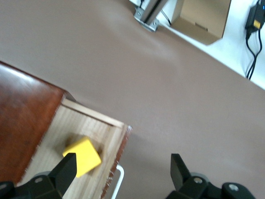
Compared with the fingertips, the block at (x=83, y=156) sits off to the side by 79 millimetres to the left.
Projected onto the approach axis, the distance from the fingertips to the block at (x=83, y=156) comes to 113 millimetres.
